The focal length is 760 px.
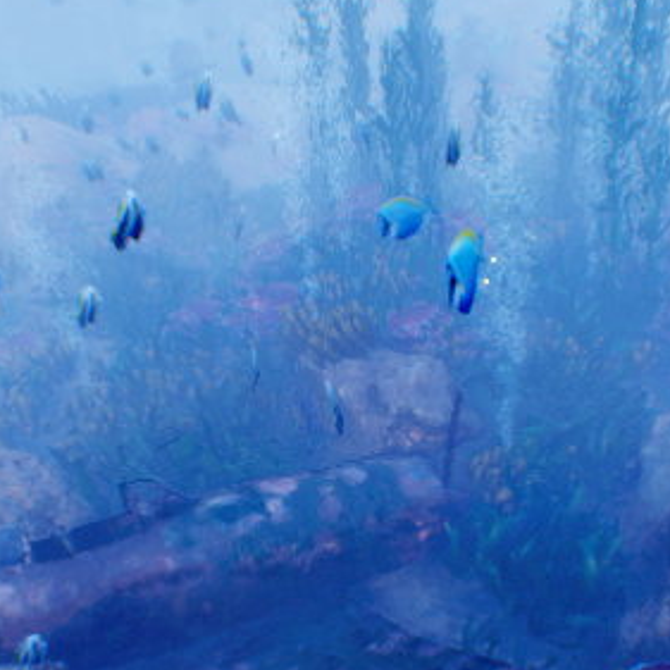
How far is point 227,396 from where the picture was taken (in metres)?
11.8

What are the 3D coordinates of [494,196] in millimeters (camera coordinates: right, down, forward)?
(3648, -2960, 18205)

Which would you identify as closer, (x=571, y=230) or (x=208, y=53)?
(x=571, y=230)

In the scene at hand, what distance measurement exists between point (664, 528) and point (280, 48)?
115 ft

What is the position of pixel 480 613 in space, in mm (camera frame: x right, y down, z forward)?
(1617, 3122, 8050)

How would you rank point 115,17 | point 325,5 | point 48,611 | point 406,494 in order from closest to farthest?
point 48,611
point 406,494
point 325,5
point 115,17

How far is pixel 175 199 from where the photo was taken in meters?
22.4

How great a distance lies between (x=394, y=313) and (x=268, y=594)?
6020 mm

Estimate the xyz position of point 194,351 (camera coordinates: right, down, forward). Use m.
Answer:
(-2.63, 0.43, 14.43)

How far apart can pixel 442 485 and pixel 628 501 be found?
2.65m

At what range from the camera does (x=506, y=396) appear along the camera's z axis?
12.1 metres

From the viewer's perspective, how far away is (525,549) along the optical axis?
8243mm

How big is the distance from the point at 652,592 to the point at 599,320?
630 centimetres

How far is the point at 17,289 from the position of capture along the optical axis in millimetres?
19085

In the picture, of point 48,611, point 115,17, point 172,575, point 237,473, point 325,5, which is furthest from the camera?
point 115,17

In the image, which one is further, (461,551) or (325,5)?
(325,5)

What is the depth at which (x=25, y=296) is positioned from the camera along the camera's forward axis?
1889 centimetres

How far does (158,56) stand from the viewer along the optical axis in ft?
136

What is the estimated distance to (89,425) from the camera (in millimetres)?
11889

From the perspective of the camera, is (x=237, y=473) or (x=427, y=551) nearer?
(x=427, y=551)

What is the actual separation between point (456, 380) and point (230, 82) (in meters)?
36.6

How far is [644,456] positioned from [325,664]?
5.58 metres

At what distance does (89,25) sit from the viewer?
144 feet
